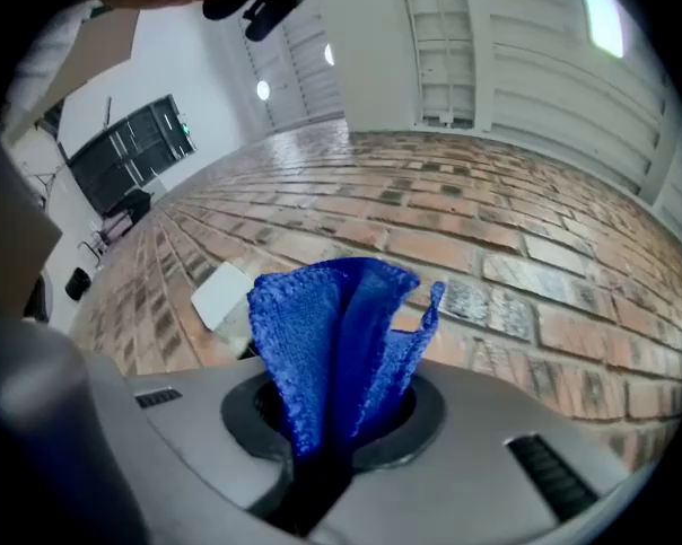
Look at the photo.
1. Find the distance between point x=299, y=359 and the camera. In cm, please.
6.7 centimeters
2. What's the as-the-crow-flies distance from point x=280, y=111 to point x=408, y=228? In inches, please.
195.0 inches
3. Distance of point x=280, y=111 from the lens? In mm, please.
3007 millimeters
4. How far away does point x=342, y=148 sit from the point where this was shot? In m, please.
0.625 meters
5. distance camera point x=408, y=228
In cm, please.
23.4 centimeters
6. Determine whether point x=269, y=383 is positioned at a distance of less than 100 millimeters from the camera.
Yes
